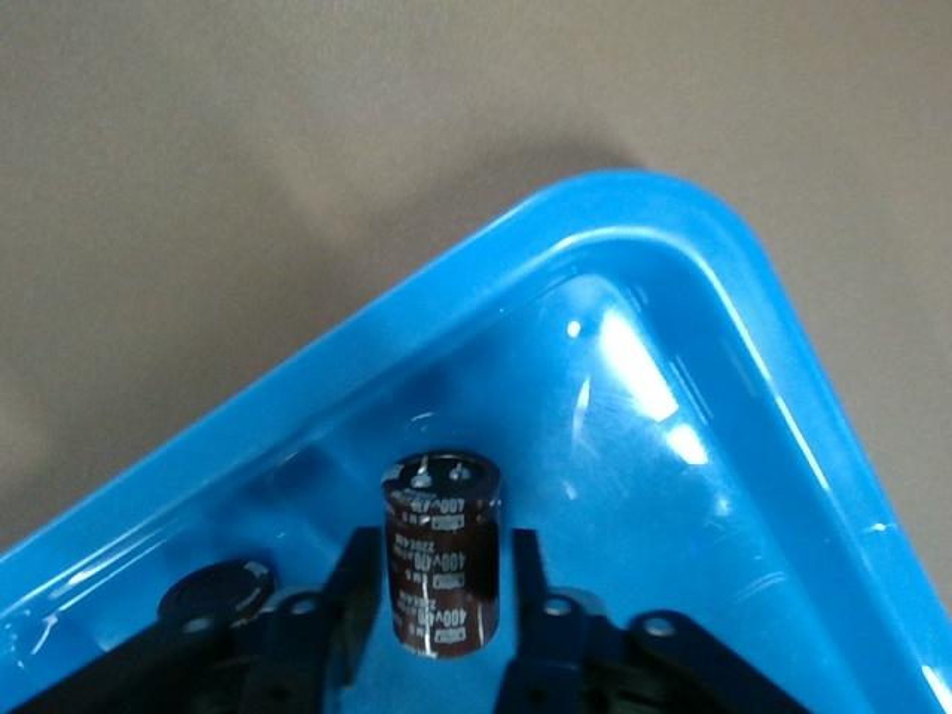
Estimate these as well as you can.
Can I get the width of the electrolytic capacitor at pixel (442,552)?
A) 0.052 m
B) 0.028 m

B

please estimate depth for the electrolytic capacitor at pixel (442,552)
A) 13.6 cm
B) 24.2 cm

A

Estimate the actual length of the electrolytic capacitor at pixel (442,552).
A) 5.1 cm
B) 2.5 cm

A

